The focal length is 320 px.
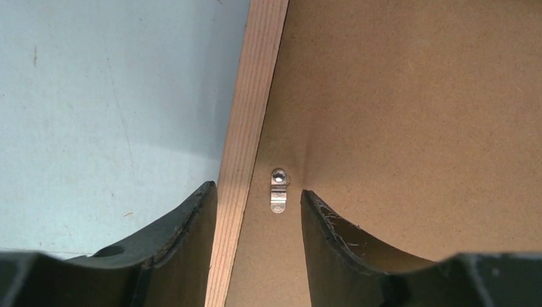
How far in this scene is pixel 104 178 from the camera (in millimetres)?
166

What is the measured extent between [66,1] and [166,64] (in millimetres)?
51

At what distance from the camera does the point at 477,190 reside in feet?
0.54

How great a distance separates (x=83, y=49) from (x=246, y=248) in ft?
0.42

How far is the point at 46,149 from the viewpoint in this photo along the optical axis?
0.16 m

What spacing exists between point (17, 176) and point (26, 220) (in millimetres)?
26

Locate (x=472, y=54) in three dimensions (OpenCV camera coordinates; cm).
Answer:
(9.0, -4.4, 14.4)

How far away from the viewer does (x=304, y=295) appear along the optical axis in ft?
0.61

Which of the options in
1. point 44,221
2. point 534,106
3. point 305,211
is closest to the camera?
point 305,211

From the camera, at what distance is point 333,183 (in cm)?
16.2

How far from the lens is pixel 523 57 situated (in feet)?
0.48

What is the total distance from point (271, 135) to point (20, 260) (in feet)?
0.42

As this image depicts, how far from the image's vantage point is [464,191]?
164 millimetres

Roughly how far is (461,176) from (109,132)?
0.589 ft

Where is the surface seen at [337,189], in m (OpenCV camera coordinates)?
(0.034, 0.019, 0.163)

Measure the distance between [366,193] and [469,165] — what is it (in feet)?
0.17

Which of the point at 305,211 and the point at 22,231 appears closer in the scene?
the point at 305,211

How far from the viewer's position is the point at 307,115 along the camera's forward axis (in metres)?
0.15

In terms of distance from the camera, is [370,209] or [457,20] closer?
[457,20]

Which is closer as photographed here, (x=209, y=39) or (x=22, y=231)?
(x=209, y=39)

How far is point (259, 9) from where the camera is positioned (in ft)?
0.43

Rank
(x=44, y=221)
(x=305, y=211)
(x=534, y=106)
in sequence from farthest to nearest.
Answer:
(x=44, y=221) > (x=534, y=106) > (x=305, y=211)

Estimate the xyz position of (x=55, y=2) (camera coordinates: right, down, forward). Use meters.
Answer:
(-0.098, -0.069, 0.142)
